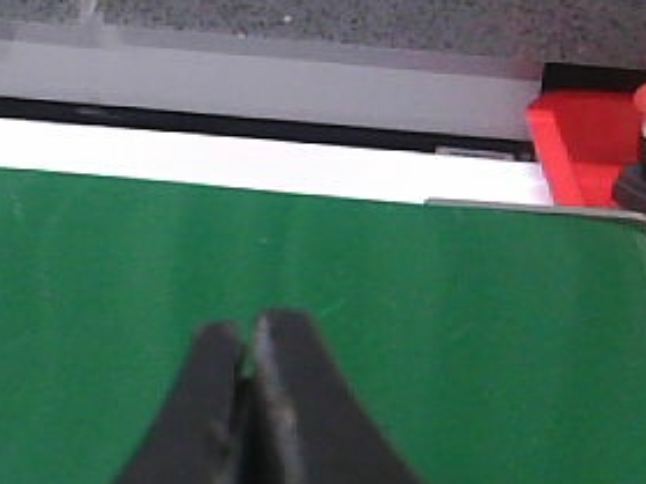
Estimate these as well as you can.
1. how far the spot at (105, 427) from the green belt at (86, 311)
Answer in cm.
4.7 centimeters
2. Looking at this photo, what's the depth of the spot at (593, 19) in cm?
52.6 centimeters
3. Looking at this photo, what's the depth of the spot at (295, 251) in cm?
36.0 centimeters
